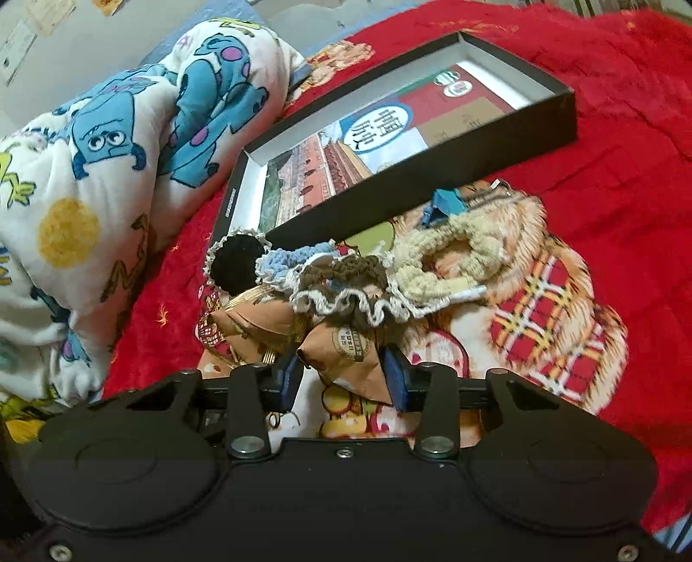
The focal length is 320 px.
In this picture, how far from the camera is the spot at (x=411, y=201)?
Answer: 8.4 inches
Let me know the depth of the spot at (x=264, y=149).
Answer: 15.5 inches
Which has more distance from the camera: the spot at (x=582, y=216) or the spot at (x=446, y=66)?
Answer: the spot at (x=446, y=66)
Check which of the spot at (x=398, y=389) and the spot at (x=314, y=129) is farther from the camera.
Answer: the spot at (x=314, y=129)
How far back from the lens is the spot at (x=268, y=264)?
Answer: 7.8 inches
